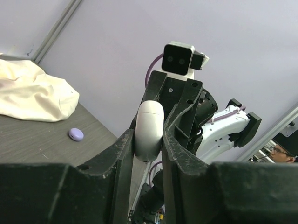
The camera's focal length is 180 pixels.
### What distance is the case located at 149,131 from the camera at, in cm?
12.5cm

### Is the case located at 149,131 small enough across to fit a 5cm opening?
yes

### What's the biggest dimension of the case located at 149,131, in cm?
4.5cm

